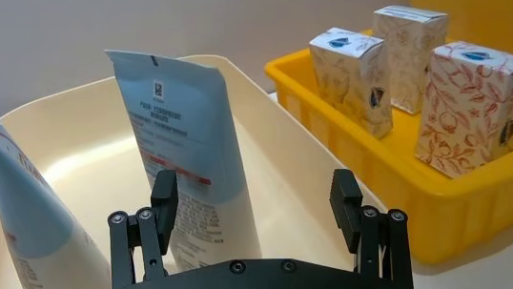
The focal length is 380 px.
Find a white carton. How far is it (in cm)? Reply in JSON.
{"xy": [350, 59], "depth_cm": 30.9}
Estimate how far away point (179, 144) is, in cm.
16.6
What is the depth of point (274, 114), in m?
0.31
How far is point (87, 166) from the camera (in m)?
0.41
